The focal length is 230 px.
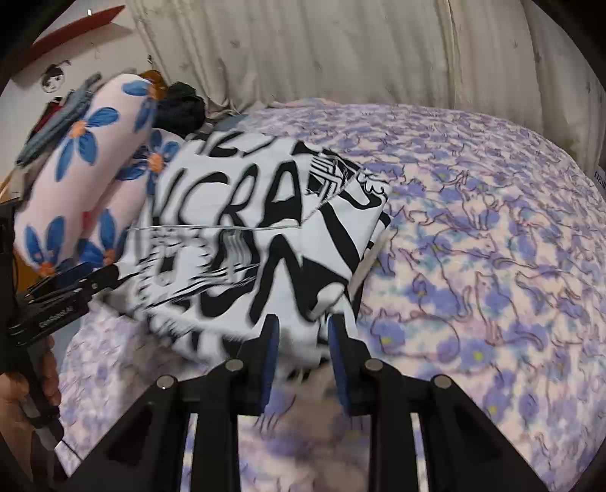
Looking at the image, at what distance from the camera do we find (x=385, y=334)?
25.3cm

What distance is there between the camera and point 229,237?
8.37 inches

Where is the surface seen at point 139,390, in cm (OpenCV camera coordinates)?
(-25.3, 19.8, 24.7)

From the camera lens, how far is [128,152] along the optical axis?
0.464m

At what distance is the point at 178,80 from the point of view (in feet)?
2.536

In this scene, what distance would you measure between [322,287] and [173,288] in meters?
0.143

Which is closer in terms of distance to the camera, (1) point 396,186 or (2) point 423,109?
(1) point 396,186

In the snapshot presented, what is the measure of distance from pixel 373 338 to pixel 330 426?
0.115m

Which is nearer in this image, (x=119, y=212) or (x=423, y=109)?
(x=119, y=212)

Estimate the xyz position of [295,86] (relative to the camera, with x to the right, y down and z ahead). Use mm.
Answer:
(-41, -819, 862)

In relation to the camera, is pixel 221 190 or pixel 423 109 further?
pixel 423 109

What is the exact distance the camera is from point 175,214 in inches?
9.23

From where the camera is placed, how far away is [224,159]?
268 millimetres

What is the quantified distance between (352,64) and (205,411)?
1118mm

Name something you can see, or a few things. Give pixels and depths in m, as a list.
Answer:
- garment (246, 212): 0.225 m
- lilac cat-print blanket (474, 246): 0.282 m

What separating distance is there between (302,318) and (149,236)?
0.213m

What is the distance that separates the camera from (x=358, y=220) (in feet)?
0.691

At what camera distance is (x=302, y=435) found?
198mm
